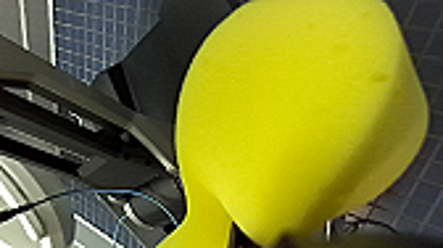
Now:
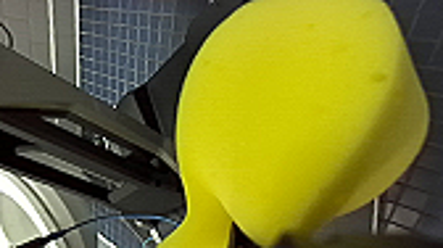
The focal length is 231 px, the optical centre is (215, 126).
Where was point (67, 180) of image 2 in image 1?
[32, 154]
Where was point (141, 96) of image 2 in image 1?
[116, 75]
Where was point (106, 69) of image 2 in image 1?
[82, 48]
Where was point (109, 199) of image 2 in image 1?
[78, 173]
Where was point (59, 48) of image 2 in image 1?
[30, 24]
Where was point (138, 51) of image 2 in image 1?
[116, 30]
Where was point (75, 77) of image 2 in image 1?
[48, 56]
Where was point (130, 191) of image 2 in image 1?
[99, 164]
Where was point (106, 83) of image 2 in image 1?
[81, 62]
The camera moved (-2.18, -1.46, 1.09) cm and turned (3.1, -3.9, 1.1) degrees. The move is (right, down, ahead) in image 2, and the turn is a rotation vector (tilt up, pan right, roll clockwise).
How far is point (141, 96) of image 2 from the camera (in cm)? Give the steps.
Match in image 1: (116, 75)
Lens distortion: small
With the camera's turn undone = (116, 75) rotated by (-3.1, 3.9, -1.1) degrees = (134, 91)
Parallax in x = 134 - 141 = -7 px, too small to triangulate
Depth ≈ 55.7 cm
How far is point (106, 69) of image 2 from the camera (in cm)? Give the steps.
Match in image 1: (82, 48)
Lens distortion: small
With the camera's turn undone = (82, 48) rotated by (-3.1, 3.9, -1.1) degrees = (103, 66)
Parallax in x = 103 - 106 = -3 px, too small to triangulate
Depth ≈ 97.9 cm
